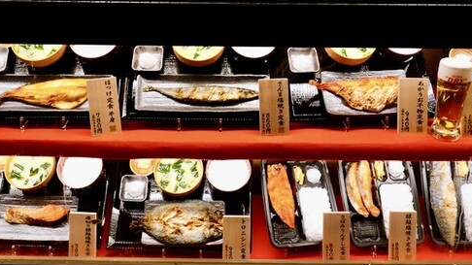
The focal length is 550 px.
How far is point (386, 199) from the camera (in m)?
1.33
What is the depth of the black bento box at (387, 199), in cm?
135.4
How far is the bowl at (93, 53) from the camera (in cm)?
130.4
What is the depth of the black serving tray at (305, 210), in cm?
137.8
